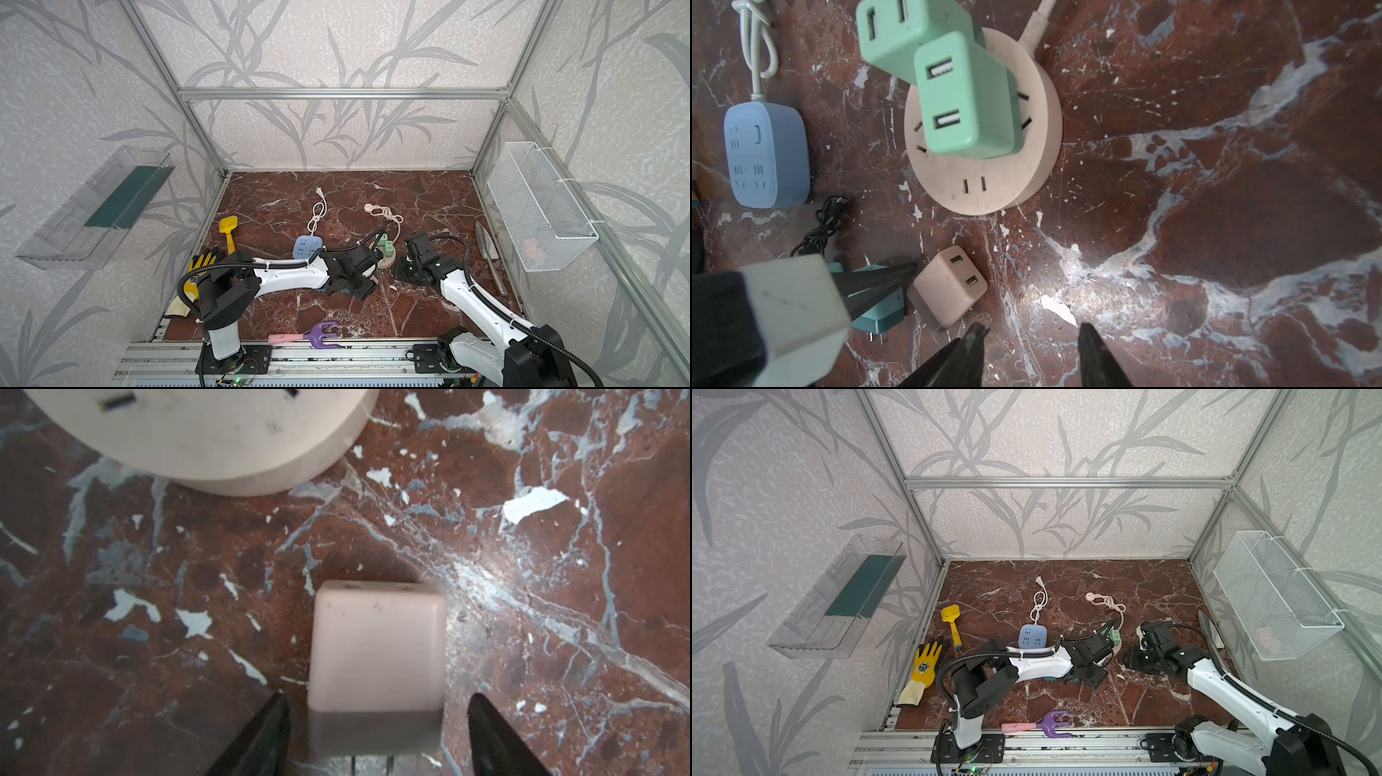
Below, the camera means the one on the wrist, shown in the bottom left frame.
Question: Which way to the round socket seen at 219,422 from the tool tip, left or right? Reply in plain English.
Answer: Left, that's it.

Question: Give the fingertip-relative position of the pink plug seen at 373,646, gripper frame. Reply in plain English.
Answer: 0.1 cm left, 2.5 cm up and 0.2 cm forward to get there.

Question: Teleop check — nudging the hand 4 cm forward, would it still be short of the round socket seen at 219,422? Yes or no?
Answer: no

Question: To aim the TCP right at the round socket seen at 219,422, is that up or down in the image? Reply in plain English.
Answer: Camera frame says up.

